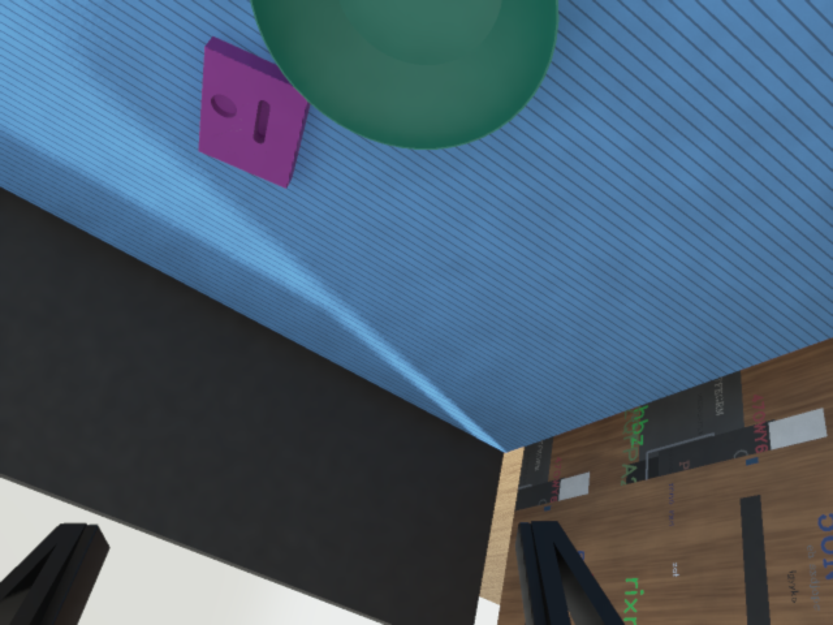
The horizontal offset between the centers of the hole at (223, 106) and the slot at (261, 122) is 3.2 cm.
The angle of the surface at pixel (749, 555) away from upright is 0°.
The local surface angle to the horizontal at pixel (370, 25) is 0°.
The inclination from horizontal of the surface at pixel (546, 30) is 59°.
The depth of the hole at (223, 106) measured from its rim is 0.6 cm.
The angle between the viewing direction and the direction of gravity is 55°.
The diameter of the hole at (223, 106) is 2.2 cm.
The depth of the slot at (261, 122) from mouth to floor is 1.0 cm.
